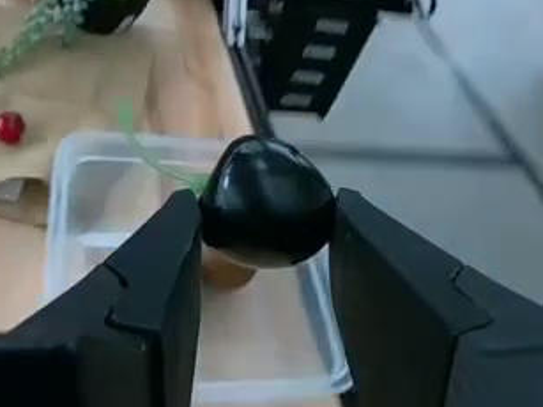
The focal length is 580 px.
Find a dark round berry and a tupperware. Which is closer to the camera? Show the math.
Dark round berry: at (267, 204), depth: about 10.0 cm
Tupperware: at (262, 335), depth: about 37.5 cm
Compare the depths: 10.0 < 37.5
Closer: dark round berry
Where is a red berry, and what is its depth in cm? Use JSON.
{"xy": [7, 130], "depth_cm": 42.3}
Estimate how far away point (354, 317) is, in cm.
8.7
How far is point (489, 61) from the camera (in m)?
2.639
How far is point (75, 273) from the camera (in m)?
0.372
